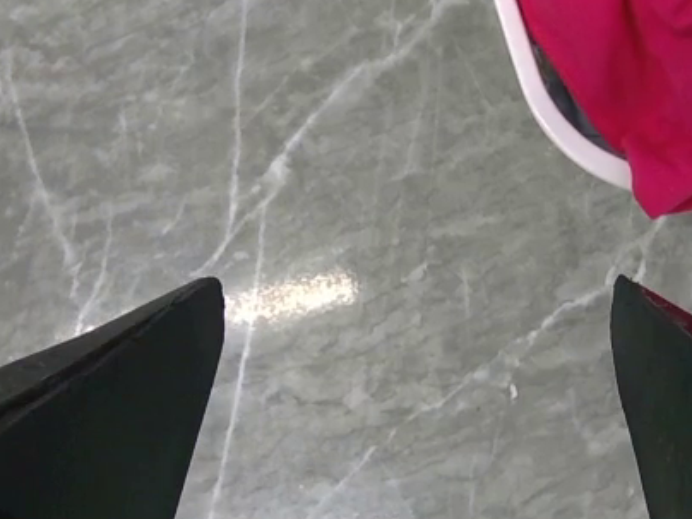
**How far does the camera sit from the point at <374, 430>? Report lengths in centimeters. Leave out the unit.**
38.4

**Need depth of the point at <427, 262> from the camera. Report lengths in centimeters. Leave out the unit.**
38.2

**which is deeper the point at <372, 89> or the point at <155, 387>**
point at <372, 89>

